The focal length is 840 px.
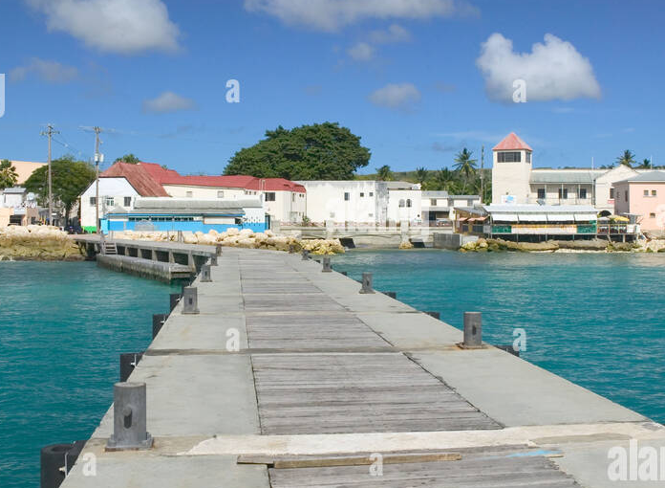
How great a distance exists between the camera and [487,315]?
31.9 m

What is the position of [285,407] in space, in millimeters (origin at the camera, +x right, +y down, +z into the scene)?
(-528, 1839, 9444)

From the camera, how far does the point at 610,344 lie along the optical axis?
24.4 m

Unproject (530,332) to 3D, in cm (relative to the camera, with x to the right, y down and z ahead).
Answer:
(647, 289, 2693)

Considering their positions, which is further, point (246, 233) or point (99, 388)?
point (246, 233)

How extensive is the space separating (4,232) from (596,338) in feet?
194

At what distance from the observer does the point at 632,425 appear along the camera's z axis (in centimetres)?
820

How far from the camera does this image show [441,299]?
3833 cm

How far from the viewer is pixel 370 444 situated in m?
7.58

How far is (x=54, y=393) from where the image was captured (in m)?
17.9

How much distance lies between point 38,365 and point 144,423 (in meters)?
15.0

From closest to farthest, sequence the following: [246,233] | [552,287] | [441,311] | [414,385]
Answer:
[414,385] → [441,311] → [552,287] → [246,233]

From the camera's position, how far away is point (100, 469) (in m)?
6.95

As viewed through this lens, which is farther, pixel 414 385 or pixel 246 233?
pixel 246 233

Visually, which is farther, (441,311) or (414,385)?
(441,311)

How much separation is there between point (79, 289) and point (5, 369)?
22.6 m

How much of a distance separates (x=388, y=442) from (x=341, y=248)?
72128 millimetres

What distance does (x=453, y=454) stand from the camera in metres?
7.26

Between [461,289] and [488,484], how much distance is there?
38.1m

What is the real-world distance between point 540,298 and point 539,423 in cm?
3122

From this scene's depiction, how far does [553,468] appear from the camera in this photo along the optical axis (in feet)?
22.7

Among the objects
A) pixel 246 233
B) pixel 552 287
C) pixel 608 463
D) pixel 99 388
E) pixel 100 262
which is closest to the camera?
pixel 608 463

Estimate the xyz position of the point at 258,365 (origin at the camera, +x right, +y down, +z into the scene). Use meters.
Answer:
(-1.07, 1.76, 12.24)
